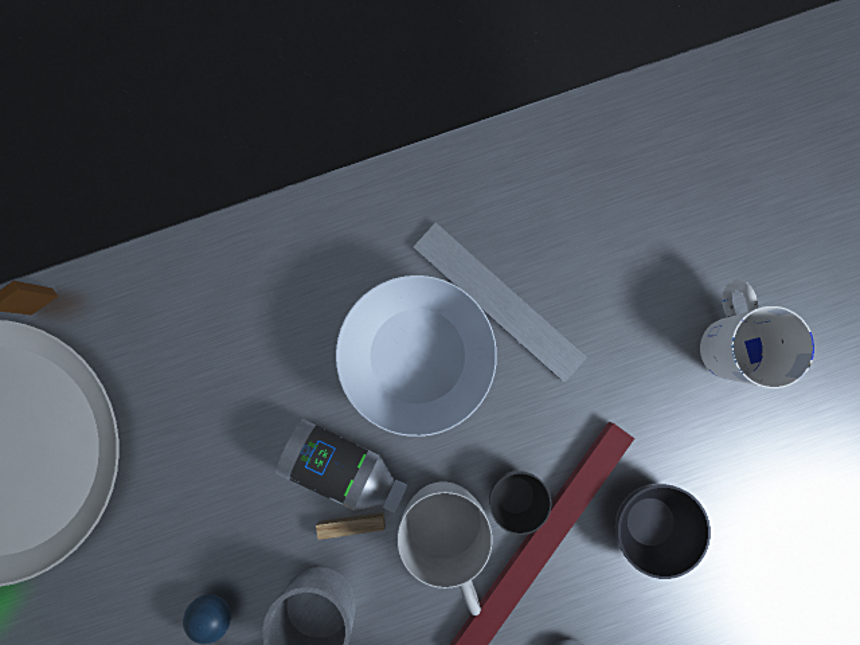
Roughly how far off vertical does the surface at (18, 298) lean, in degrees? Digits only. 1
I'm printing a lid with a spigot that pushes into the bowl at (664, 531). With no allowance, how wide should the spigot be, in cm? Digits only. 8.5
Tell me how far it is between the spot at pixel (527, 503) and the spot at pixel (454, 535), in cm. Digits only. 8.2
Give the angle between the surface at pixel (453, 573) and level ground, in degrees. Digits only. 87
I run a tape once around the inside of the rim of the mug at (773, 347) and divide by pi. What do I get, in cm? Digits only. 7.3
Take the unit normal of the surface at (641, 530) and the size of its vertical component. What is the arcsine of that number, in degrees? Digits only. 90
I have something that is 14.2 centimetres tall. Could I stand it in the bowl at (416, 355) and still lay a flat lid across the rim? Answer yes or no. no
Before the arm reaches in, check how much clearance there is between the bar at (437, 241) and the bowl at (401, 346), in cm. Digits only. 2.6
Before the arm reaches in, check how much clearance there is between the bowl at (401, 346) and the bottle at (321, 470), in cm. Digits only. 3.8
